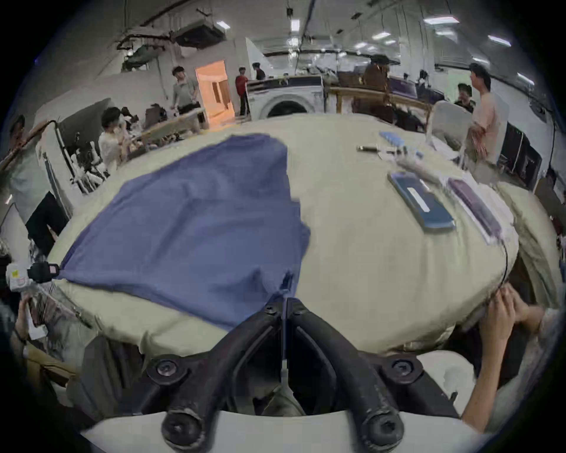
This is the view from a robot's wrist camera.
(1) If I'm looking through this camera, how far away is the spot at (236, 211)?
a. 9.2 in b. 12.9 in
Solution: a
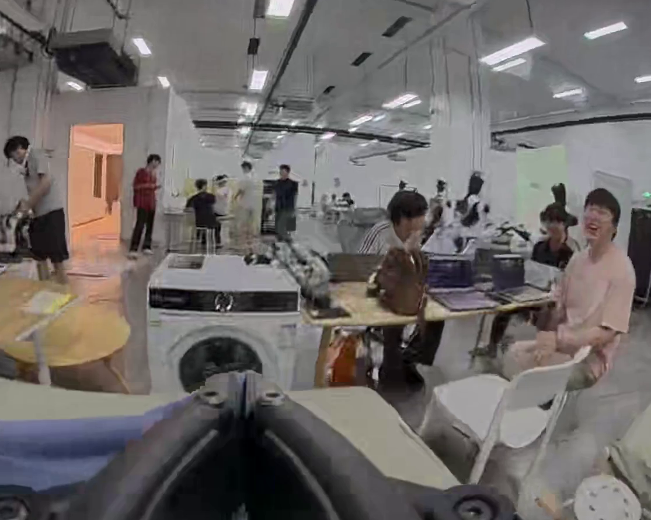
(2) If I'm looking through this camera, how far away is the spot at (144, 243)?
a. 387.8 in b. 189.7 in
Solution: b
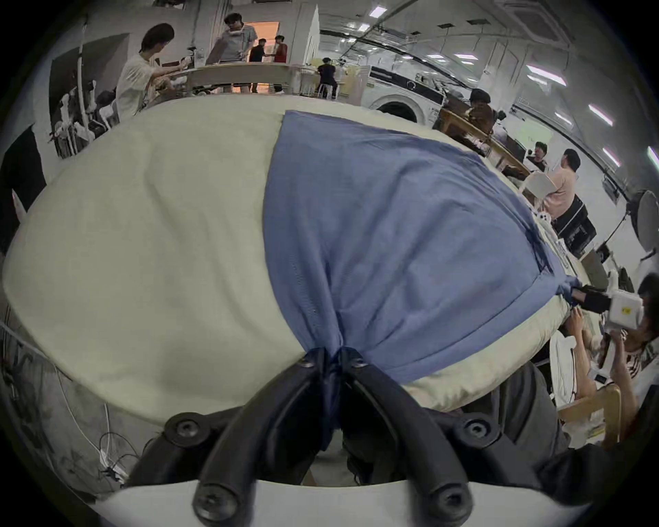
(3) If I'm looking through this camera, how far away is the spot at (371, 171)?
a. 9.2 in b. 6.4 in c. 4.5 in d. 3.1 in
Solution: a
